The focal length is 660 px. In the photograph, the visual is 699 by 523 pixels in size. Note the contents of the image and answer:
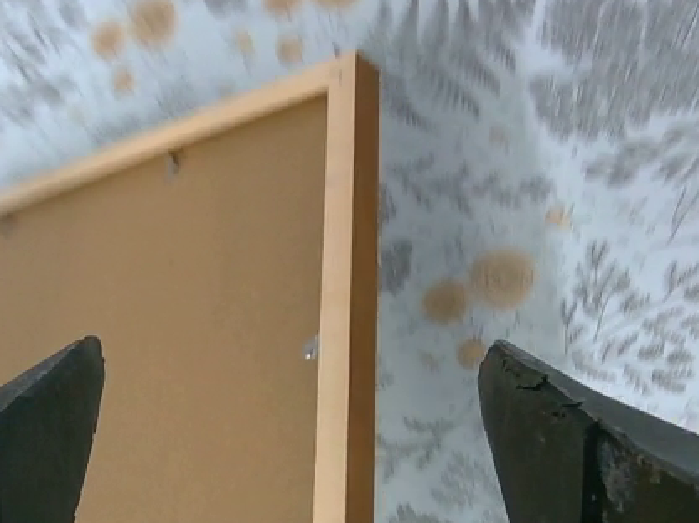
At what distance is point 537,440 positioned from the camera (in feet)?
0.39

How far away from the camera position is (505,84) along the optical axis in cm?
44.7

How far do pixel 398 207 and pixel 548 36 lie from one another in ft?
0.48

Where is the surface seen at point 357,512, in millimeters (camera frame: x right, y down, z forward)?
(3, 93, 242)

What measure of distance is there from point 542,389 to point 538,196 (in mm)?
345

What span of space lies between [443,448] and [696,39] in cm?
30.6

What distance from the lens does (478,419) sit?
17.70 inches

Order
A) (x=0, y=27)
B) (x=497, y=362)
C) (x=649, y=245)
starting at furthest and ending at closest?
1. (x=0, y=27)
2. (x=649, y=245)
3. (x=497, y=362)

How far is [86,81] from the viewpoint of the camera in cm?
51.6

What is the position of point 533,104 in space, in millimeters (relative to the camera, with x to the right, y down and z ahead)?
(120, -103, 443)

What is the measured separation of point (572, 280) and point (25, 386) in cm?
38.5

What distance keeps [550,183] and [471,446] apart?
183 mm

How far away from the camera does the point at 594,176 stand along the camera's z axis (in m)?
0.43

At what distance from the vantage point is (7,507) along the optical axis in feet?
0.31

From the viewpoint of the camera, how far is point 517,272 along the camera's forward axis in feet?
1.46

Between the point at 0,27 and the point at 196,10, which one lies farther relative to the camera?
the point at 0,27

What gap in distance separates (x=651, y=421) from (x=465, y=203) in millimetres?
359

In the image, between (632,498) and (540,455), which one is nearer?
(632,498)

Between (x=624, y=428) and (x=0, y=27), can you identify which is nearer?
(x=624, y=428)

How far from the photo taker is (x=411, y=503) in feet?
1.50

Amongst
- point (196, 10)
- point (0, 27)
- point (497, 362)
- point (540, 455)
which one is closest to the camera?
point (540, 455)

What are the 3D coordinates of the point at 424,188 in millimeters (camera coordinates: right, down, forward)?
(51, -50, 458)

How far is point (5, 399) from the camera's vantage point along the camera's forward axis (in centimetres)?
10.2
